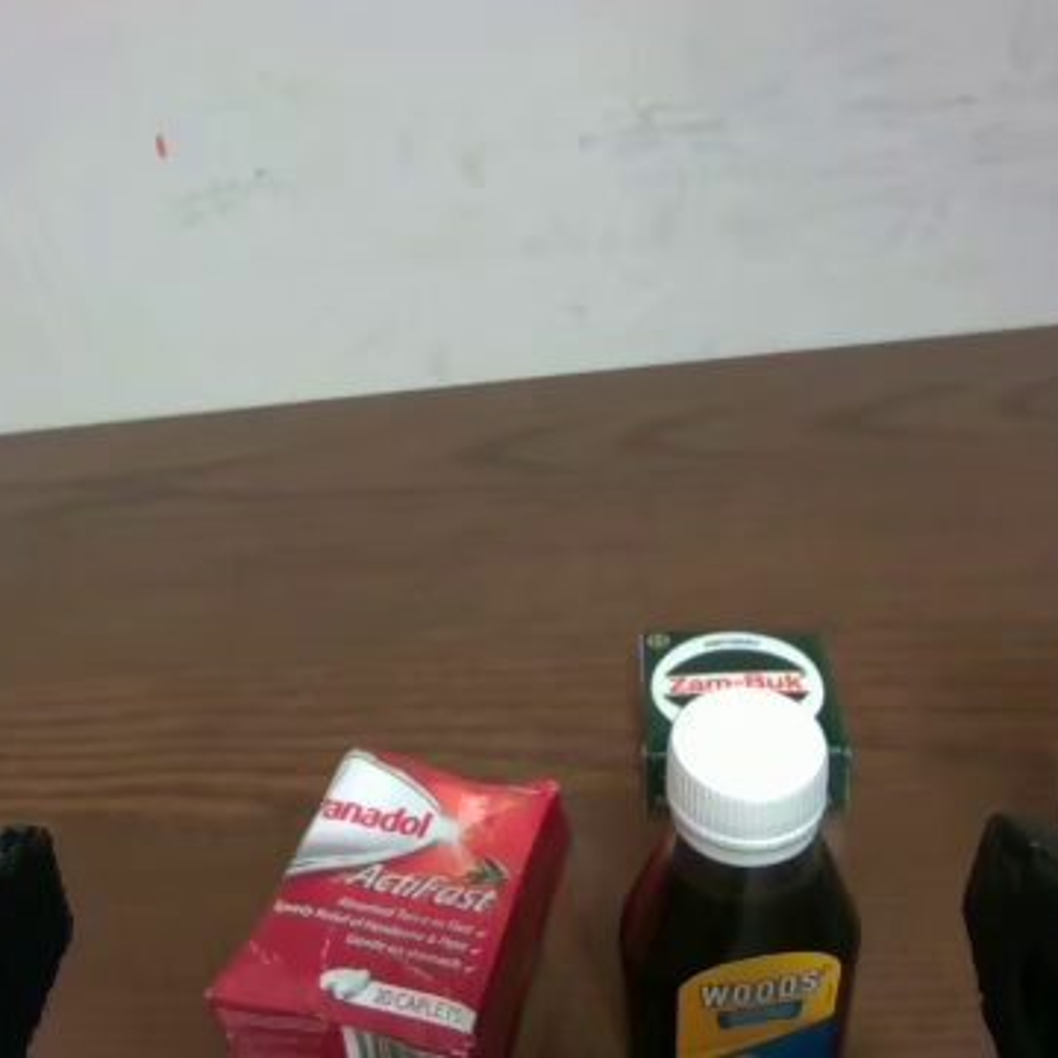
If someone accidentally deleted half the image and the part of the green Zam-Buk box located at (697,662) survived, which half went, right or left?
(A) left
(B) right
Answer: A
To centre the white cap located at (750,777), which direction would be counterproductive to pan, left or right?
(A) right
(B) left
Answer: B
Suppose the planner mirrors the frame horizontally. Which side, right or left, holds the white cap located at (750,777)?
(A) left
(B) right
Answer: A
